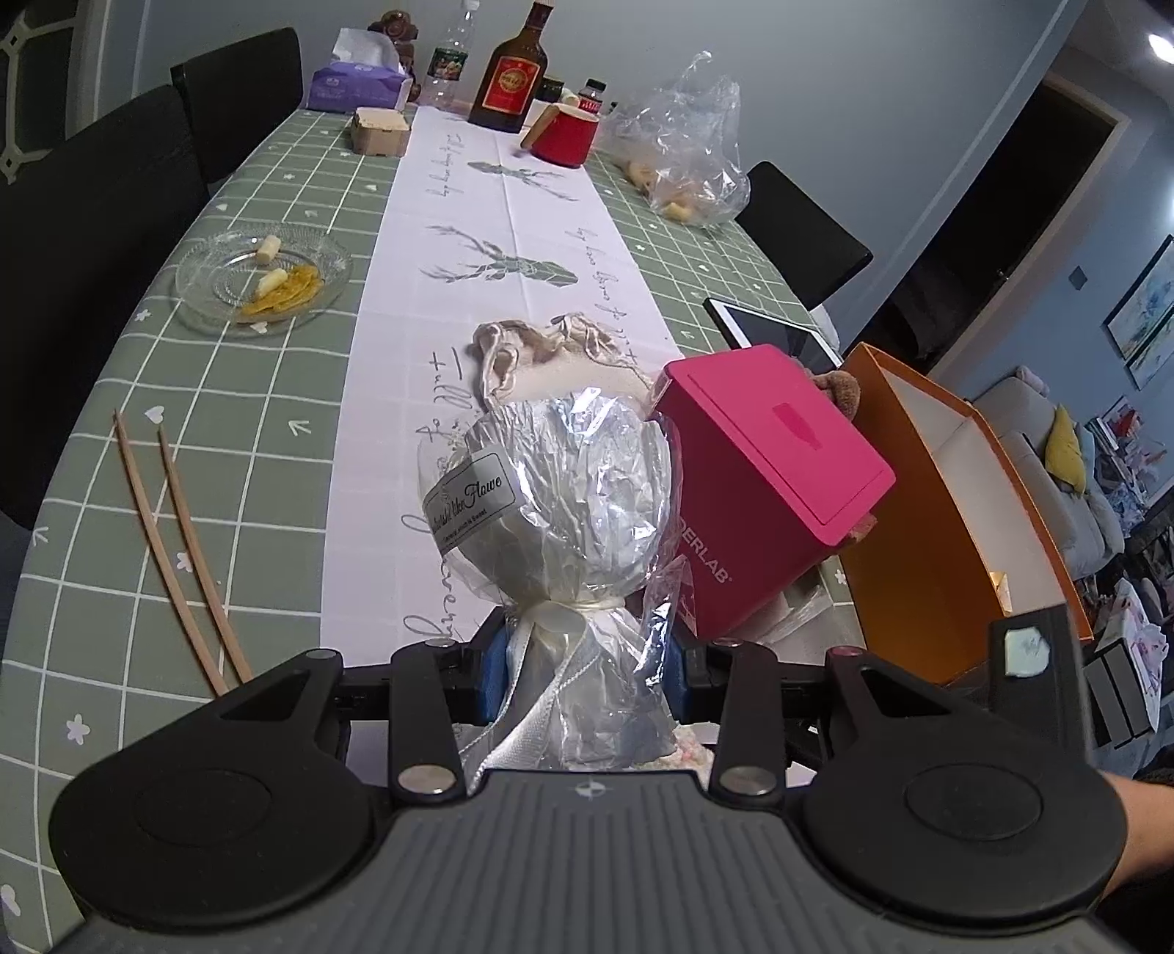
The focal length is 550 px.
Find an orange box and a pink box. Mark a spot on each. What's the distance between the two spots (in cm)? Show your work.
Orange box: pixel (960, 518), depth ~ 30.7 cm
Pink box: pixel (780, 475), depth ~ 23.8 cm
Difference in the image plane ~ 16.5 cm
Depth difference = 30.7 - 23.8 = 6.9 cm
Distance = sqrt(difference in the image plane**2 + depth difference**2) = sqrt(16.5**2 + 6.9**2) = 17.9 cm
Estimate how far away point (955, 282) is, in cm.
272.6
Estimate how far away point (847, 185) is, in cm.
116.0
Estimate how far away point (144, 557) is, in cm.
20.2
